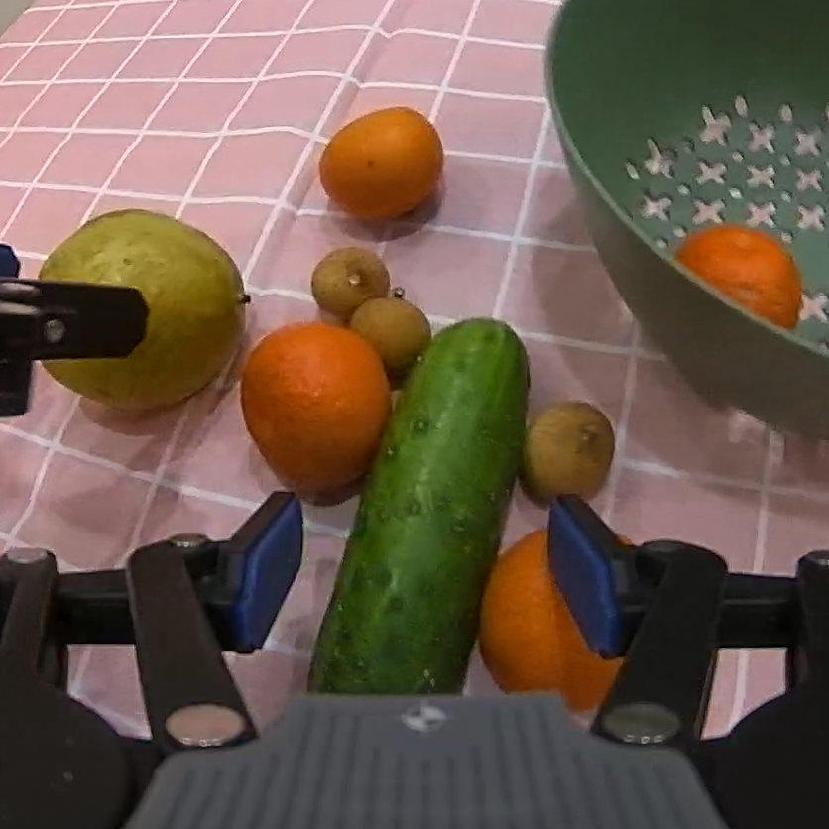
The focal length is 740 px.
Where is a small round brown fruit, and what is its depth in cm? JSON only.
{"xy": [571, 438], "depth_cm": 19.4}
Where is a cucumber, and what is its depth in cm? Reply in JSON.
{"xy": [400, 627], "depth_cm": 16.0}
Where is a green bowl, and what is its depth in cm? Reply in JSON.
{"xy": [813, 89], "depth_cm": 26.4}
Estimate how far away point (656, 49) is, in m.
0.25
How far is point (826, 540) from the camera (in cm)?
19.0
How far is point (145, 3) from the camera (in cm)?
40.0
